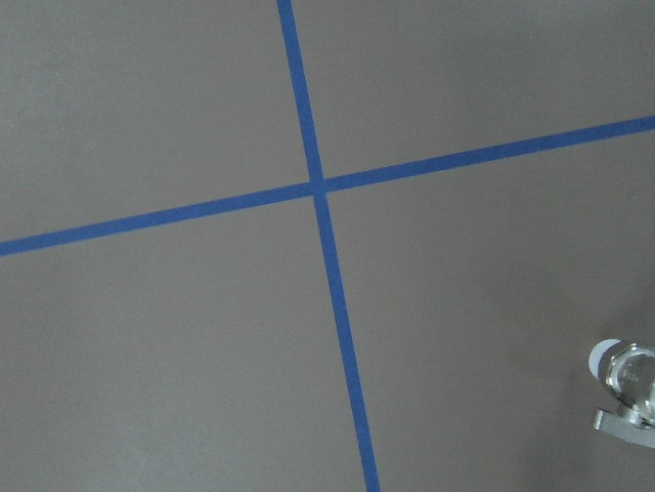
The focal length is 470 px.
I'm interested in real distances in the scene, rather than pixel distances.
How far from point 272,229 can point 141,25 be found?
178 millimetres

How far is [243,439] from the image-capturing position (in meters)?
0.36

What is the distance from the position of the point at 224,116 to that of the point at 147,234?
105mm

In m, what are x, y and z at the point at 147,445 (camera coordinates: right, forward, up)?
(-0.139, 0.366, -0.152)

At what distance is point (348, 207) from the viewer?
354 mm

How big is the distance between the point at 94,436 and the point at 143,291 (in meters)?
0.12

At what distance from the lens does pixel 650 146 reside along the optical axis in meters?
0.35

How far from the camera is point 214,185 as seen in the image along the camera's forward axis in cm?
35.5

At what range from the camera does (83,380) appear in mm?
365

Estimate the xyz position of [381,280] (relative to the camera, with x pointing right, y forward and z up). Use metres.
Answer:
(0.040, 0.357, -0.024)

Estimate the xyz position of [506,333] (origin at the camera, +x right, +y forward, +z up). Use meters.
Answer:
(0.134, 0.357, -0.064)

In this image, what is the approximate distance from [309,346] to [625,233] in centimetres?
25.0

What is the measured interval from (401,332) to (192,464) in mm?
191

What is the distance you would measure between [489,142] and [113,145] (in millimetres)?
280

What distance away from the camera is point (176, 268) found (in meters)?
0.36

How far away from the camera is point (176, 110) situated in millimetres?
353

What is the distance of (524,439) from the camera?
361 mm

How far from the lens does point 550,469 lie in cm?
36.1
